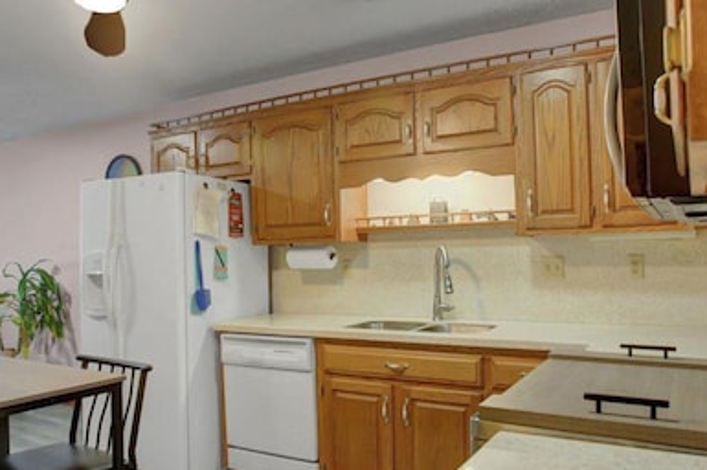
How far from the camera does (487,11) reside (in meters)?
2.84

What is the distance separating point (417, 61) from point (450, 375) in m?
1.81

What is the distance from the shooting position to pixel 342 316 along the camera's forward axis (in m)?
3.46

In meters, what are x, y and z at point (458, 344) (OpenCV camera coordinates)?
(0.47, 0.49, 2.53)

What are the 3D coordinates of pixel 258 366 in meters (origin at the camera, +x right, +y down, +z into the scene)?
(-0.52, 0.73, 3.11)

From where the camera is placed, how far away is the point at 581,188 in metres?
2.58

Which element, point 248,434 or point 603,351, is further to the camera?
point 248,434

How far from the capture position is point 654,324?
266 centimetres

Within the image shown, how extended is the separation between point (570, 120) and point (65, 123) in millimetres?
4145

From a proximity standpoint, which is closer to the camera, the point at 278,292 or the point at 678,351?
the point at 678,351

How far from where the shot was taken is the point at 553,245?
2924 mm

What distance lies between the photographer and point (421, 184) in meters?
3.27

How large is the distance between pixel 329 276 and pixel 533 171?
4.80 feet

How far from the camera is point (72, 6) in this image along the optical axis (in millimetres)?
2679

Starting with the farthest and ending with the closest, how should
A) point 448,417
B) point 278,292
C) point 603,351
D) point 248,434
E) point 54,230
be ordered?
point 54,230 > point 278,292 > point 248,434 > point 448,417 > point 603,351

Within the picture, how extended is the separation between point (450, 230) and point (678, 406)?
2.05 m

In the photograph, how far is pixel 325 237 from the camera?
3259mm

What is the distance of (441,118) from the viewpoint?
292cm

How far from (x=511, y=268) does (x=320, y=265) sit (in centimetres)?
111

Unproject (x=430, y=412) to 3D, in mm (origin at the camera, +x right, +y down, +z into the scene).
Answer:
(361, 827, 2608)

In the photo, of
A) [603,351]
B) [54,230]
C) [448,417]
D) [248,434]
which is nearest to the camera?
[603,351]

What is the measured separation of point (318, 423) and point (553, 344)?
1304 millimetres

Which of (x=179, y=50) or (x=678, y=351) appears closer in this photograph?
(x=678, y=351)
